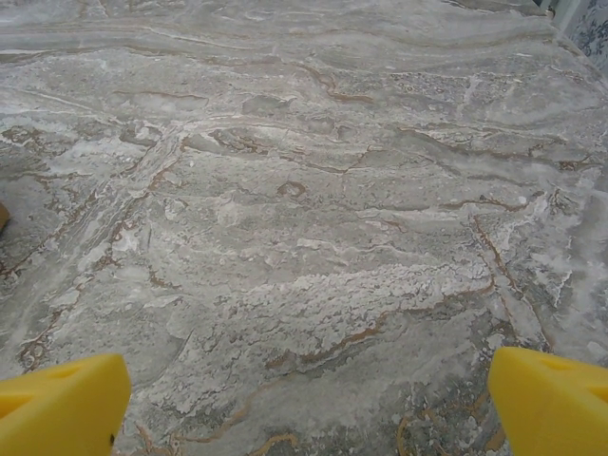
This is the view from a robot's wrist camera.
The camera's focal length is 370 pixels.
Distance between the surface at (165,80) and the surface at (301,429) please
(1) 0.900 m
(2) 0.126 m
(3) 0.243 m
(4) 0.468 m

(3)

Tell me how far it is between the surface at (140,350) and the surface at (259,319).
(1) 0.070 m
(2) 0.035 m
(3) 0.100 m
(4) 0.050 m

(4)

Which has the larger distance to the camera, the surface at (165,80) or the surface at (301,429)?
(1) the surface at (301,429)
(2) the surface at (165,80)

(2)

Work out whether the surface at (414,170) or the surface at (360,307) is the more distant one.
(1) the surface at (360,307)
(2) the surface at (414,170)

(2)

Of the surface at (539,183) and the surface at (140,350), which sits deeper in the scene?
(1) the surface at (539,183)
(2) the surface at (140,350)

(1)

